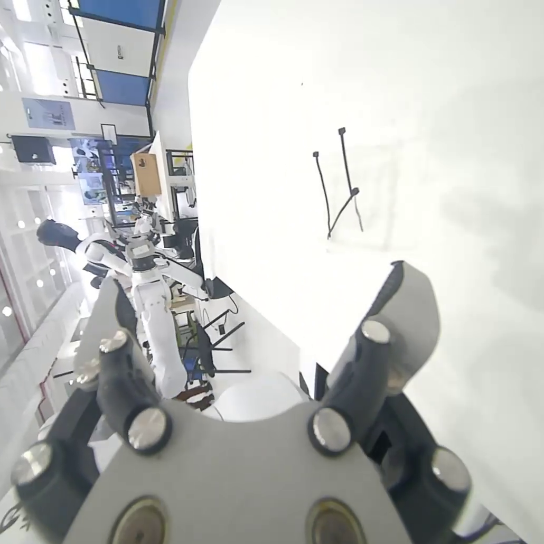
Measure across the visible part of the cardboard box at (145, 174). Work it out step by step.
True size: about 28.7 cm
Edge pixels: (142, 153), (149, 196)
Size in the image = sqrt((149 - 142)^2 + (196 - 153)^2) = 44 px
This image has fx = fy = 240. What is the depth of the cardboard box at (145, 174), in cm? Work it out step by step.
Distance from the camera = focal length * true size / size in the image = 240 * 28.7 / 44 = 156.5 cm
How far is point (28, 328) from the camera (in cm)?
478.4
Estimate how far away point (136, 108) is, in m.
4.219
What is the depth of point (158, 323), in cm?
70.1
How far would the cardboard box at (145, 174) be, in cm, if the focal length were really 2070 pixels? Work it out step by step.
Distance from the camera = focal length * true size / size in the image = 2070 * 28.7 / 44 = 1350.2 cm
